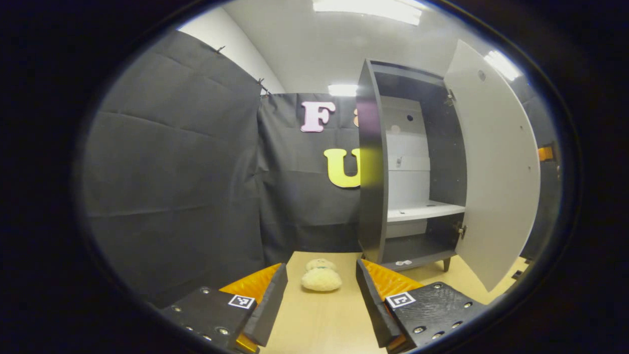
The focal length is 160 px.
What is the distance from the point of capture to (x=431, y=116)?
0.605 metres

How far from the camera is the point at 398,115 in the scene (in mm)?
701

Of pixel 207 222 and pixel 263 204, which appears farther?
pixel 263 204

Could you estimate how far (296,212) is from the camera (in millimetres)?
1084

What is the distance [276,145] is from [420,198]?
1.006 metres

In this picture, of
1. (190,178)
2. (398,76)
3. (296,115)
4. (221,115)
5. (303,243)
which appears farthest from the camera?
(296,115)

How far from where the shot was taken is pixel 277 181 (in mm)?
1102

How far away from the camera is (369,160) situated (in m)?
0.584

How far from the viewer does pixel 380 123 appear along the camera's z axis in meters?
0.429

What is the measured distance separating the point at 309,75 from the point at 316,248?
3083mm

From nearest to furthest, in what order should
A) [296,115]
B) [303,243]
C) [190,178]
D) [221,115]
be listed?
[190,178], [221,115], [303,243], [296,115]

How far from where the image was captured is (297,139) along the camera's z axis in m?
1.187

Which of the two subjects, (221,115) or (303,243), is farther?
(303,243)

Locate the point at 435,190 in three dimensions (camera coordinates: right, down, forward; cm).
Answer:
(60.2, 7.2, 63.0)

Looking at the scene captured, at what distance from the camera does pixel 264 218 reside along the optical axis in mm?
1068

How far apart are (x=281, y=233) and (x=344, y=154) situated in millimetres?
814

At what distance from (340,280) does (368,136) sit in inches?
25.19

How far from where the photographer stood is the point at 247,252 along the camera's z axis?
2.845 feet

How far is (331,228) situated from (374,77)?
1038 millimetres

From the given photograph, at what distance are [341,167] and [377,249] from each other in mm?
805

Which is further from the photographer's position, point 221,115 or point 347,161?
point 347,161

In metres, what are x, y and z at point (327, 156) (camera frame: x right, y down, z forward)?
(0.095, -0.176, 1.179)

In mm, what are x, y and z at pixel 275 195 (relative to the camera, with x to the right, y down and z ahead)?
(-277, 146, 1095)
